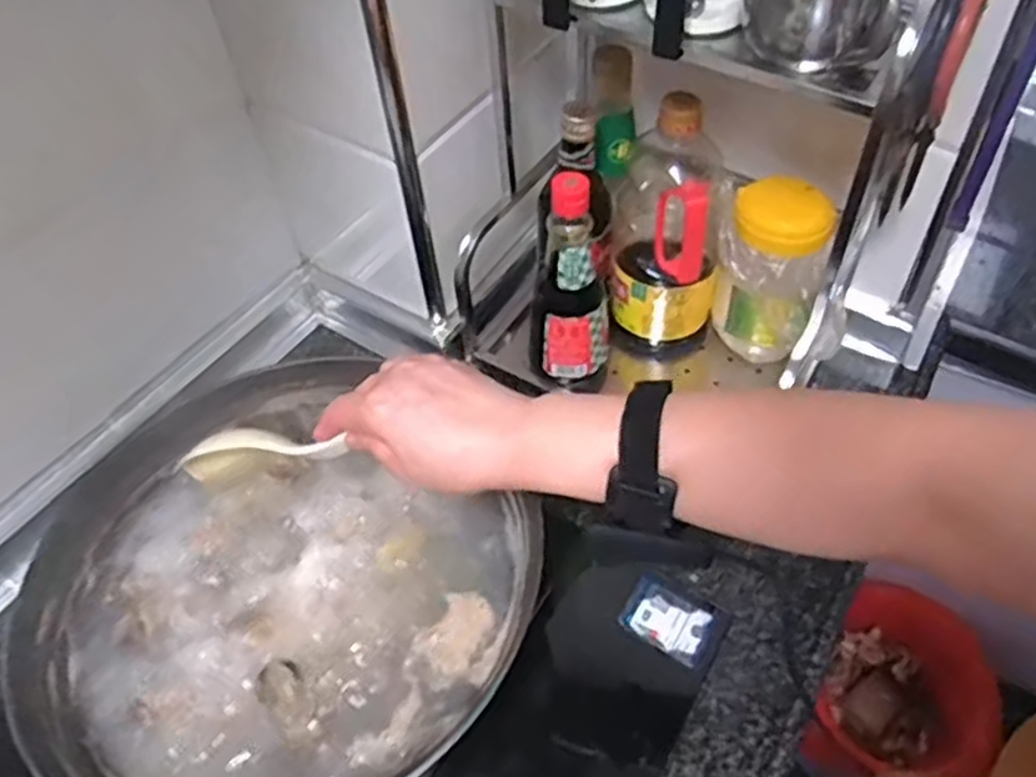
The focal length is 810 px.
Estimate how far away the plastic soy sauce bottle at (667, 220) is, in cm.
76.0
